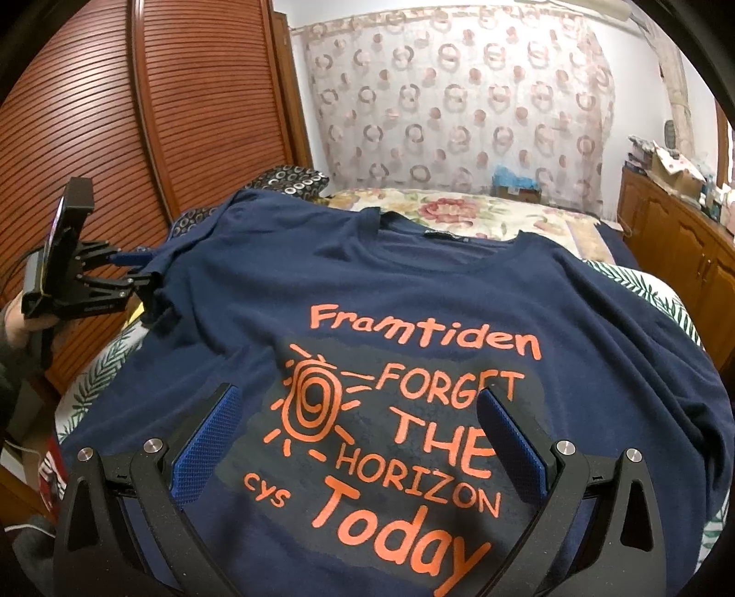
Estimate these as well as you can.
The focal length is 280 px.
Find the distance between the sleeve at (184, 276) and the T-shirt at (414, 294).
About 23.0 centimeters.

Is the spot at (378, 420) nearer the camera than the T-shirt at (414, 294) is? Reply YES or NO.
YES

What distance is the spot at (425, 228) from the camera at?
Roughly 34.7 centimeters from the viewpoint.

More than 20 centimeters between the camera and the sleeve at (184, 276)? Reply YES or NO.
YES

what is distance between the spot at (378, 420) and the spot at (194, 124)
Around 106.9 centimeters.

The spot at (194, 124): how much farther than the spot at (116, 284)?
By about 51.5 centimeters.

